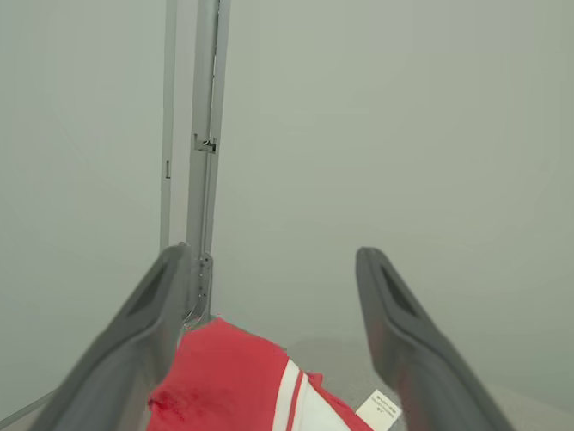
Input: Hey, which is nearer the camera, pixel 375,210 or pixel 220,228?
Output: Pixel 375,210, I think.
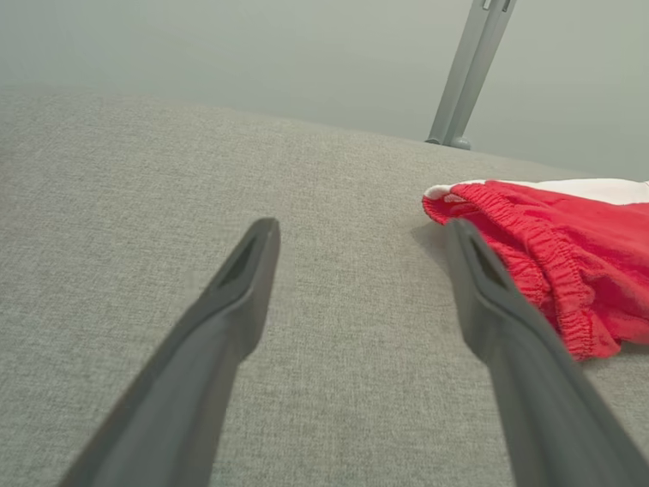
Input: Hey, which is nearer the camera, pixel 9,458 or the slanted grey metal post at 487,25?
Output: Pixel 9,458, I think.
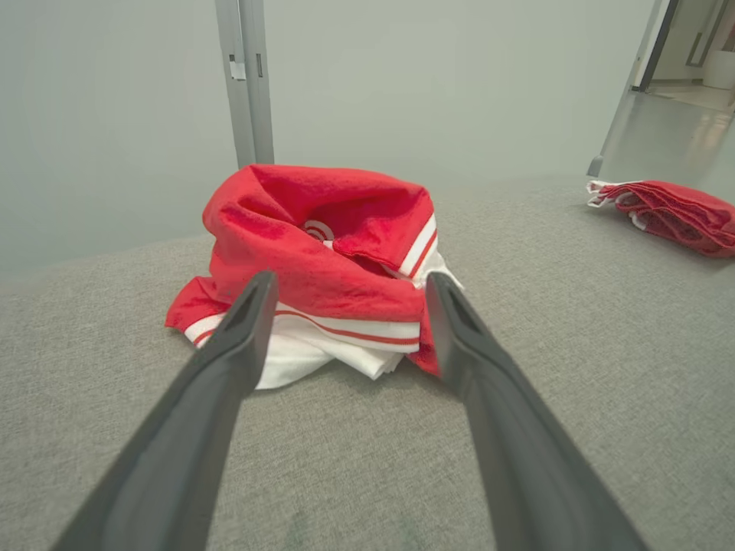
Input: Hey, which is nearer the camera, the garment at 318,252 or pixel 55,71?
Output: The garment at 318,252, I think.
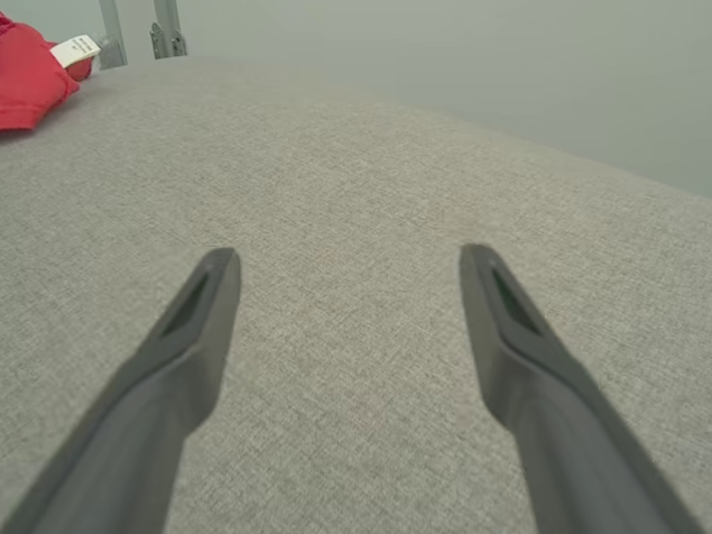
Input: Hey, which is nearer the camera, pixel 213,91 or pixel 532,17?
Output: Pixel 213,91, I think.
